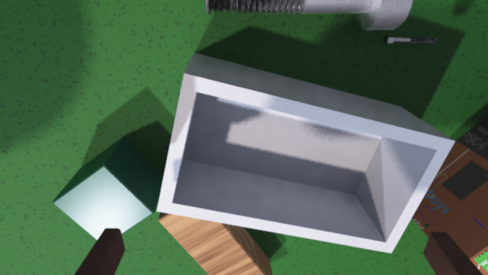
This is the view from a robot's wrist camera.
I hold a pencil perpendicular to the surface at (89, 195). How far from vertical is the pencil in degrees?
Approximately 0°

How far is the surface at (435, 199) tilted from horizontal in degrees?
Approximately 90°

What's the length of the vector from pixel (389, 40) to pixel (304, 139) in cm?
Approximately 6.7 cm

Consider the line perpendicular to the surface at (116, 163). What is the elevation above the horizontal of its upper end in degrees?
Approximately 0°

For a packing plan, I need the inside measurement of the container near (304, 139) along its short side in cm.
Approximately 5.3 cm

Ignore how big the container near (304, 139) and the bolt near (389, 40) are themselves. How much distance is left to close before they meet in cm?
Approximately 2.9 cm

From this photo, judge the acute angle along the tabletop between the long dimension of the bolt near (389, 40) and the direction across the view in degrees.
Approximately 1°

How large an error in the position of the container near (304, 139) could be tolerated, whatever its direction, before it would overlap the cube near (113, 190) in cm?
Approximately 1.0 cm

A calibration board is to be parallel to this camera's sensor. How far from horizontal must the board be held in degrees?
Approximately 24°

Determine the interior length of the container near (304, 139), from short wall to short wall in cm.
Approximately 10.7 cm

